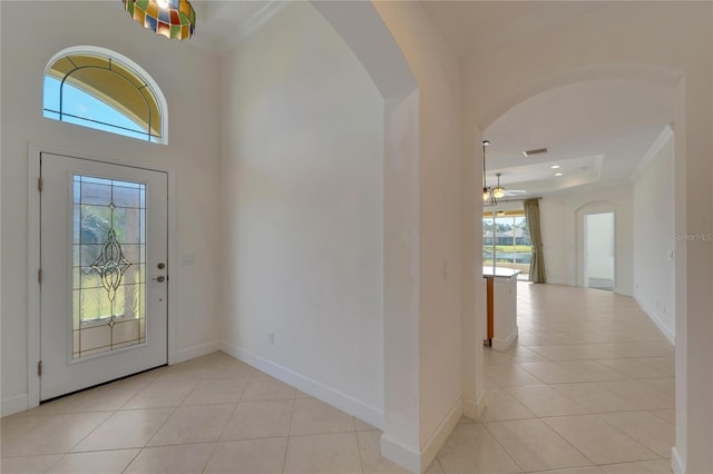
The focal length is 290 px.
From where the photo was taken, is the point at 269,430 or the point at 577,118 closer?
the point at 269,430

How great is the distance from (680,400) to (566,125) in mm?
3284

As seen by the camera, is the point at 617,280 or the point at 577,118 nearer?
the point at 577,118

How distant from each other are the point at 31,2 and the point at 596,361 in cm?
655

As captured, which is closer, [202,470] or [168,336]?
[202,470]

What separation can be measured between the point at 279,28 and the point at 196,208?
2222 mm

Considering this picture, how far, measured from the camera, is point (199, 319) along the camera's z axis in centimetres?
357

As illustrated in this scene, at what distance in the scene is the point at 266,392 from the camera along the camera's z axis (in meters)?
2.71

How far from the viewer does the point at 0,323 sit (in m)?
2.33

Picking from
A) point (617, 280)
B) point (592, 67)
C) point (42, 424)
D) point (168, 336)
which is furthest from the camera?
point (617, 280)

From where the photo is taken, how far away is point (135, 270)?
3.10 metres

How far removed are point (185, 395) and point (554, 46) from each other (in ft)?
13.3

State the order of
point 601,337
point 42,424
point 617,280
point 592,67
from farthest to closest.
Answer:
point 617,280, point 601,337, point 42,424, point 592,67

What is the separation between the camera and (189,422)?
226 cm

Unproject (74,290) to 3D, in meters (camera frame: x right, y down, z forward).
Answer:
(-2.63, 0.50, 2.72)

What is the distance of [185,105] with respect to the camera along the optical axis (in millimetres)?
3486

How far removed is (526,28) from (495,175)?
5.73 m

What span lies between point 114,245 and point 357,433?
9.62ft

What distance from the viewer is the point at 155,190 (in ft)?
10.5

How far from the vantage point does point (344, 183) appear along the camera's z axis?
241 cm

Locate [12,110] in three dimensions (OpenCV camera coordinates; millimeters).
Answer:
(-2823, -1038, 2396)

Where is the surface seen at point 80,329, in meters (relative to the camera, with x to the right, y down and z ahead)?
(-2.61, 0.88, 2.77)

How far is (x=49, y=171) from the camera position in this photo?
2574 mm
